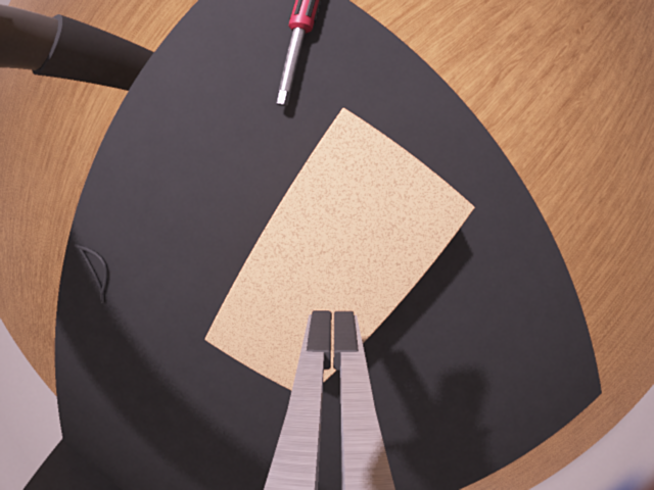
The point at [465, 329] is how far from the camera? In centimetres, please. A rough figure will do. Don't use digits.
Twenty-two centimetres
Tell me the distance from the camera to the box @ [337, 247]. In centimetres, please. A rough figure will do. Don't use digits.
Fifteen centimetres
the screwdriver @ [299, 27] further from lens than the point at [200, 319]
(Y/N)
N
